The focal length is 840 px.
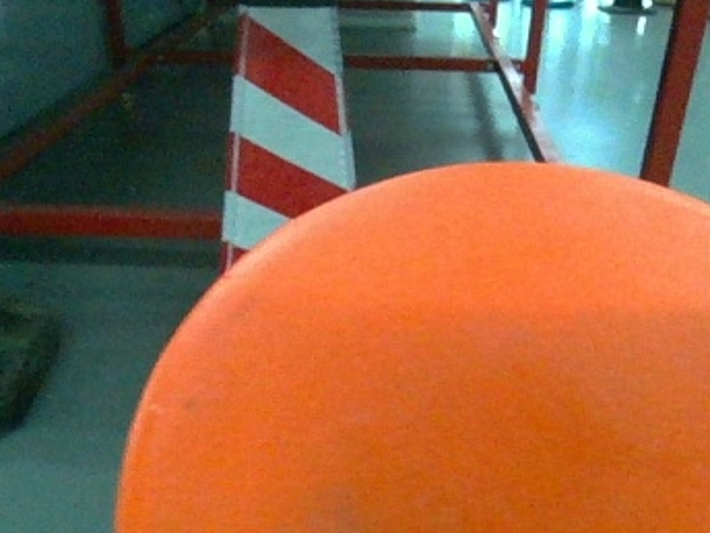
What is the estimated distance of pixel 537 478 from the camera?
6.8 cm

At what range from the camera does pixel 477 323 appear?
7.6 centimetres

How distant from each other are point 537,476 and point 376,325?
0.80 inches

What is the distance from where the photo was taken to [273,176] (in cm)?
101.9

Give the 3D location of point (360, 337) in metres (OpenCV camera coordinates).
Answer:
(0.000, 0.007, 0.077)

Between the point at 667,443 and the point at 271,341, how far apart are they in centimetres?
3.7

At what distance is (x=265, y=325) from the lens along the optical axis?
7.9cm

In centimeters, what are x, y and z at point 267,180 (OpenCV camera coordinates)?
(-10.5, -10.0, 101.8)

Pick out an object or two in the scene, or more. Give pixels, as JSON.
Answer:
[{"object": "orange disc", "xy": [574, 521]}]

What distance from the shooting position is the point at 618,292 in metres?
0.078

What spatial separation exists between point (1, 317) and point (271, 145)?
0.536 m

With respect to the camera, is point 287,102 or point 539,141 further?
point 539,141

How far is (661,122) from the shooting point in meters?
1.296

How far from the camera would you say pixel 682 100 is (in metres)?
1.280

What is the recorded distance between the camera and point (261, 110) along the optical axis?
0.997 metres
